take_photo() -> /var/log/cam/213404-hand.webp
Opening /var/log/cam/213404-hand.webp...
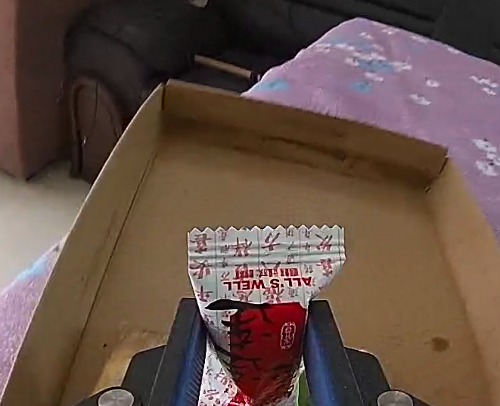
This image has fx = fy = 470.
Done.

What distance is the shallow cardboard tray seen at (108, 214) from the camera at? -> 8.2 in
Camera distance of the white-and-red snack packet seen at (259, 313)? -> 4.2 in
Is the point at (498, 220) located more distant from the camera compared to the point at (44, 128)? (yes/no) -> no
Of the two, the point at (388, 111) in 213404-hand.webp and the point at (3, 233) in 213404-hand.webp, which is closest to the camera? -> the point at (388, 111) in 213404-hand.webp
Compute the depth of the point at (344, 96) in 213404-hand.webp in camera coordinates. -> 16.6 in
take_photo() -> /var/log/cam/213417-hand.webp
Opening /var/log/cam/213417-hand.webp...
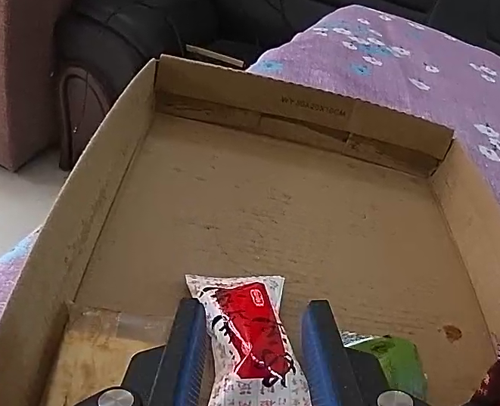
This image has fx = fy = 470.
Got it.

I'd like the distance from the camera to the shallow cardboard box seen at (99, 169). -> 7.7 in
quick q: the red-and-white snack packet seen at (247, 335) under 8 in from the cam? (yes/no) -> yes
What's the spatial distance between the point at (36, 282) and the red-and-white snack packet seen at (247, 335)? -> 2.8 in
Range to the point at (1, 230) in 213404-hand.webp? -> 47.7 in
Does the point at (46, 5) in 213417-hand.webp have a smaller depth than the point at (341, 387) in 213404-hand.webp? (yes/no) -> no
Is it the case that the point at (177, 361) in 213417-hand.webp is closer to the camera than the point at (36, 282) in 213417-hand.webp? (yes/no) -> yes
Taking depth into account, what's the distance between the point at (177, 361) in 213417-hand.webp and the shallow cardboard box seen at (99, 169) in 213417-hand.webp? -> 5.0 in
